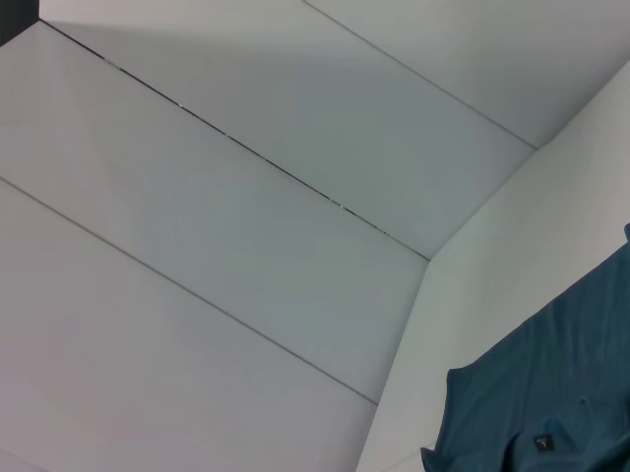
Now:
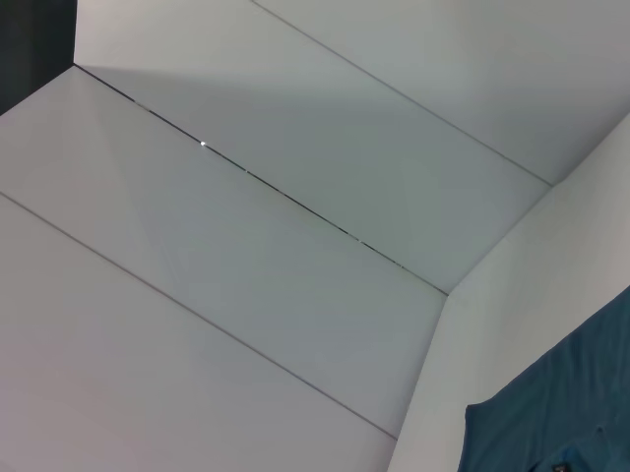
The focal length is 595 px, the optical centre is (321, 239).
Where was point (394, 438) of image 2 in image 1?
[375, 403]
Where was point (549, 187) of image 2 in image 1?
[534, 150]
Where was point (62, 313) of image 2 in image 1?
[32, 281]
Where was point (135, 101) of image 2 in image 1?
[105, 59]
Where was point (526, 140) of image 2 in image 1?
[511, 101]
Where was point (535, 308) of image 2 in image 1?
[517, 274]
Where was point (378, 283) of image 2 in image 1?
[359, 249]
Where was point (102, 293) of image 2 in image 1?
[74, 260]
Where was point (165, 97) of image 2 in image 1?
[137, 55]
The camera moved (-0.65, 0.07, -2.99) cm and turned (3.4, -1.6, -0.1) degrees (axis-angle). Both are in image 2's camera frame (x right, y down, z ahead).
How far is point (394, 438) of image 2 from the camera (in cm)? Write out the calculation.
Same point in image 1: (375, 403)
Lens distortion: small
Corrected for the turn = (375, 403) rotated by (-3.4, 1.6, 0.1) degrees = (393, 442)
Disparity in y = 442 − 438 = 4 px, too small to triangulate
Depth by eye ≈ 120.7 cm
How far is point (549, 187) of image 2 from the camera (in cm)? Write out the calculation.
Same point in image 1: (534, 150)
Lens distortion: small
Corrected for the turn = (534, 150) rotated by (-3.4, 1.6, 0.1) degrees = (551, 185)
Disparity in x = 551 − 549 = 2 px, too small to triangulate
Depth by eye ≈ 122.7 cm
